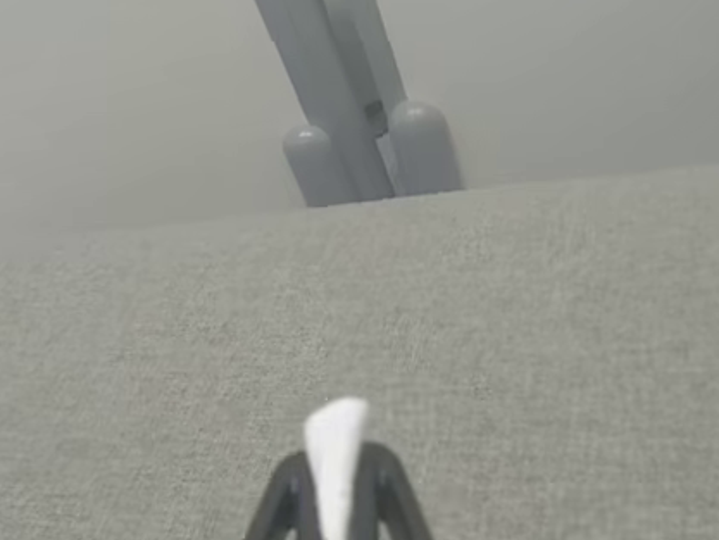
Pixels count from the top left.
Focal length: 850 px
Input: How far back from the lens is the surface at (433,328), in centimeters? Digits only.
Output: 25.1
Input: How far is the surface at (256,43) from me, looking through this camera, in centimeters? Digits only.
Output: 58.3
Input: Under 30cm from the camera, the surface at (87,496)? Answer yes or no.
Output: Yes.
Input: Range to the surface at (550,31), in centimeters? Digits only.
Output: 54.2
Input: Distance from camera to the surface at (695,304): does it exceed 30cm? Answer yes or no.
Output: No.
